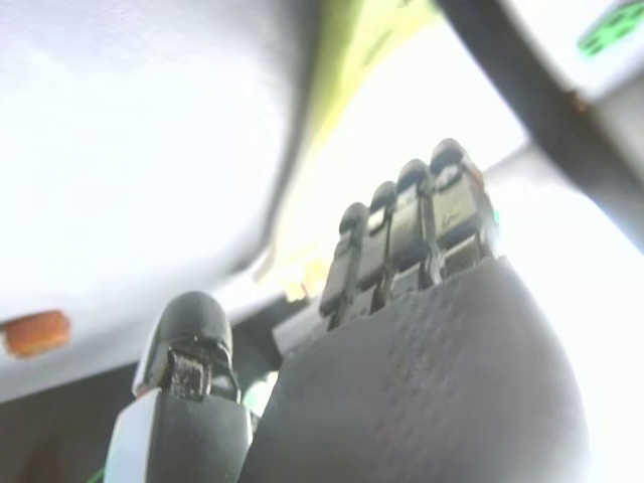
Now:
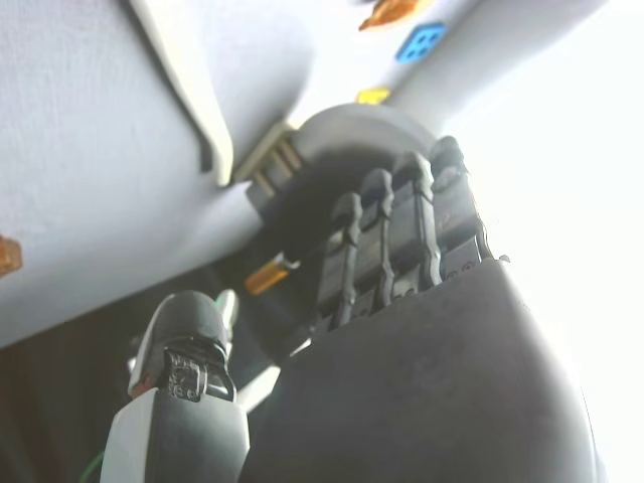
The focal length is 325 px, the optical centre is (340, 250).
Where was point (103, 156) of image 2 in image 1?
[186, 257]
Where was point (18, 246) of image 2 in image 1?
[68, 323]
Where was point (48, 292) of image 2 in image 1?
[41, 365]
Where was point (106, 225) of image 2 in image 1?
[140, 308]
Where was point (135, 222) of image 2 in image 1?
[163, 307]
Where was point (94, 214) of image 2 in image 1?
[140, 299]
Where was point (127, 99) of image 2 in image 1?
[234, 222]
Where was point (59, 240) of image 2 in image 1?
[95, 319]
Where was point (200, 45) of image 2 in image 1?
[302, 196]
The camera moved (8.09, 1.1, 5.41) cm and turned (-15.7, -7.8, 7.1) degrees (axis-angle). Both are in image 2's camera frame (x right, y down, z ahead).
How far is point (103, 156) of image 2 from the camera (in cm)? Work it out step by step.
Same point in image 1: (186, 257)
Lens distortion: small
Without the rotation = (186, 257) rotated by (15.7, 7.8, -7.1) degrees = (231, 184)
Shift in x = 231 − 103 = 128 px
Pixels from centre = 231 − 340 = -109 px
Depth = (focal length × move right − pixels from centre × move ahead) ÷ shift = (325 × 8.09 − (-109) × 5.41) ÷ 128 = (2629.25 − (-589.69)) ÷ 128 = 3218.94 ÷ 128 = 25.1 cm
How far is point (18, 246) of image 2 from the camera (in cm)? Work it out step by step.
Same point in image 1: (68, 323)
Lens distortion: too large to triangulate
Depth ≈ 27.5 cm
